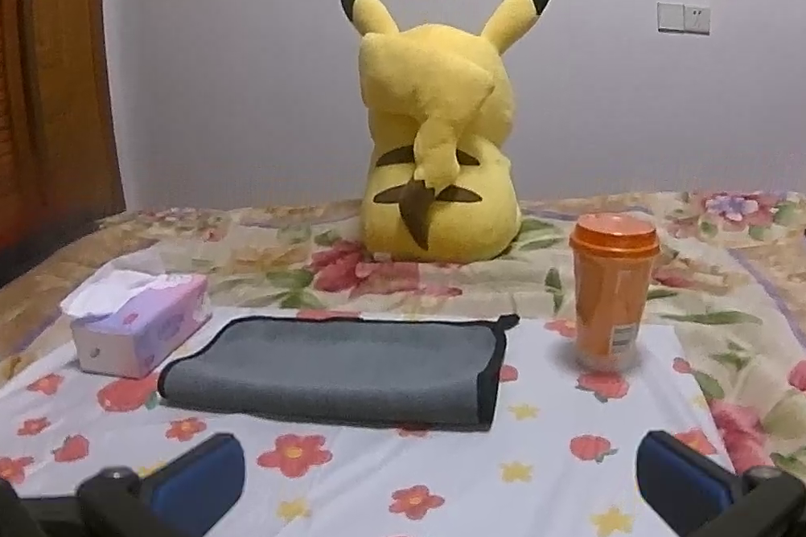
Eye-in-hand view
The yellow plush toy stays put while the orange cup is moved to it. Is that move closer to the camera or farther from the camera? Farther
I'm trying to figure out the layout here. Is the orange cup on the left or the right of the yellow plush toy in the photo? Right
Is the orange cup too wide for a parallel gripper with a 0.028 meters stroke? Yes
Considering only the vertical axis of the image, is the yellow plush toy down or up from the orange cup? Up
